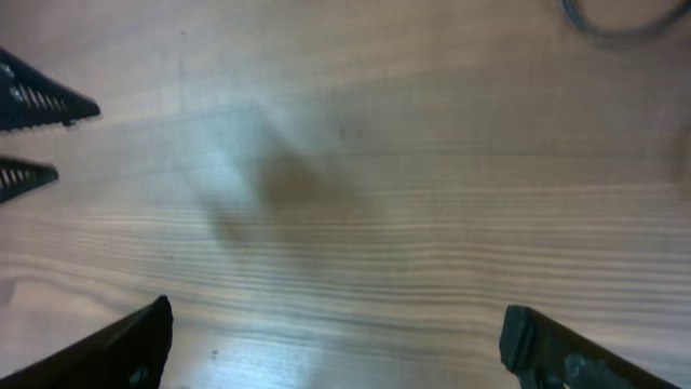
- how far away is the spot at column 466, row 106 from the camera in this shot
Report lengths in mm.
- Roughly 322 mm.
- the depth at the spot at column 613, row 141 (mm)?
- That's 276 mm.
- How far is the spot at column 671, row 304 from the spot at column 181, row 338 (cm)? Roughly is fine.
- Best guess: 47 cm.
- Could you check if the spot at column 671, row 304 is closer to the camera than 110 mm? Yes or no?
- no
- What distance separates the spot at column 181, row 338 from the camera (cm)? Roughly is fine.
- About 41 cm.
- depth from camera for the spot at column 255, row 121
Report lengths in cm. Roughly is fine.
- It's 41 cm away.
